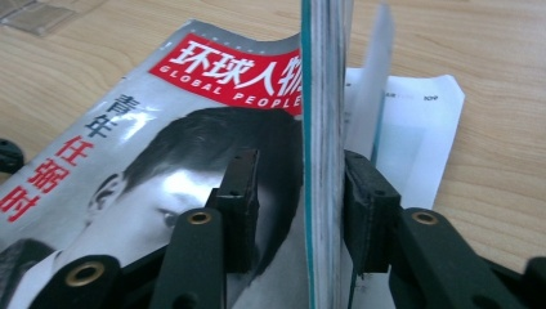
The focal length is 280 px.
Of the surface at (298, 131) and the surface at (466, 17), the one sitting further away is the surface at (466, 17).
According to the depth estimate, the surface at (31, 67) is 9.7 in from the camera.
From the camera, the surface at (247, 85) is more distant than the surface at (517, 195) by 2.2 in.
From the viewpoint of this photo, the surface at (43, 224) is 5.7 in away.
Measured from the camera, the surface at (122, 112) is 7.1 in away.
